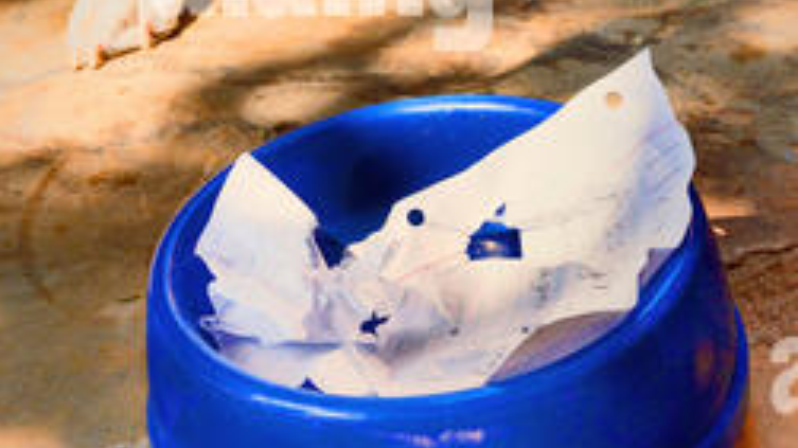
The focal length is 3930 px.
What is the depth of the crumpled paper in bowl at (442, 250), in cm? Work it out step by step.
Opposite edges: (202, 321), (692, 190)
Physical size ≈ 23.7 cm
Size in pixels = √((692 - 202)² + (321 - 190)²) = 507 px
Depth = focal length × physical size / size in pixels = 3930 × 23.7 / 507 = 183.7 cm
